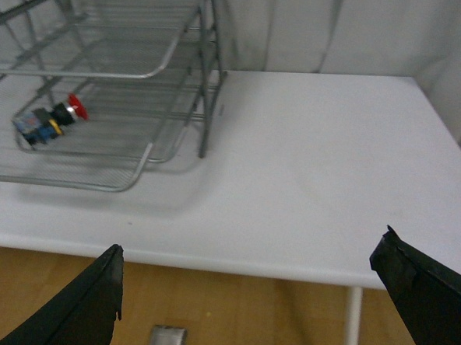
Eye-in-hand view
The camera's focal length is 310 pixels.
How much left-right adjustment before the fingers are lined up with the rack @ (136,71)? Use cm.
Probably 10 cm to the left.

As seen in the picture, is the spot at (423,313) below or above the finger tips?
The spot at (423,313) appears below the finger tips in the picture.

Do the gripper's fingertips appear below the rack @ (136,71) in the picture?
Yes.

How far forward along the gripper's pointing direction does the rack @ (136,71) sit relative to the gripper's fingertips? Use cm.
About 29 cm.

